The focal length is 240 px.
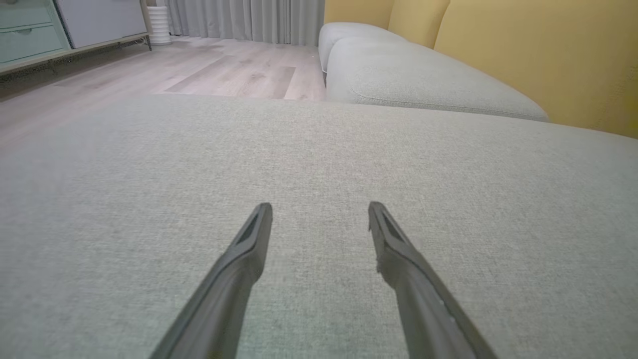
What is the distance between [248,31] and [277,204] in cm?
373.2

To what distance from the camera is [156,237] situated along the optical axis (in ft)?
0.525

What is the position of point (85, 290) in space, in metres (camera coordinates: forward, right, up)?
(0.132, -0.133, -0.057)

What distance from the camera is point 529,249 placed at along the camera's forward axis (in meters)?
0.170

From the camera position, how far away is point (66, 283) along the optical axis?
0.439 ft

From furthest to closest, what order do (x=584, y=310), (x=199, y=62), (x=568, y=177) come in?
(x=199, y=62) → (x=568, y=177) → (x=584, y=310)

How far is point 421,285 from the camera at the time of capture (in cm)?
6.8

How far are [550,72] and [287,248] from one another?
3.075 ft

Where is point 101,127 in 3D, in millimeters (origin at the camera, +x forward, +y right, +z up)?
(279, -259, 75)

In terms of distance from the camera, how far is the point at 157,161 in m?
0.222

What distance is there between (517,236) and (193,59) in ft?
8.659

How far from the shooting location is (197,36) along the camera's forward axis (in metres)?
3.168

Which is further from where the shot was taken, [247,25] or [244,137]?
[247,25]

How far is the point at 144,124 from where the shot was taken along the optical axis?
286 mm

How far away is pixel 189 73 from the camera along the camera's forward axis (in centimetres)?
178.8

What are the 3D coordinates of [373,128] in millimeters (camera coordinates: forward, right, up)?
(302, 67, 78)

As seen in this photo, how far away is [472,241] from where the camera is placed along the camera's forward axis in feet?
0.566

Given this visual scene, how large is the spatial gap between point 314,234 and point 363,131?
0.169 meters

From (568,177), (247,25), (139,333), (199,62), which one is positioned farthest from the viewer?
(247,25)

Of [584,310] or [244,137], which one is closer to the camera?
[584,310]

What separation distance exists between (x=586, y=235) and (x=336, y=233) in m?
0.202

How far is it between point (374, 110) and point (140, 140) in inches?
11.83
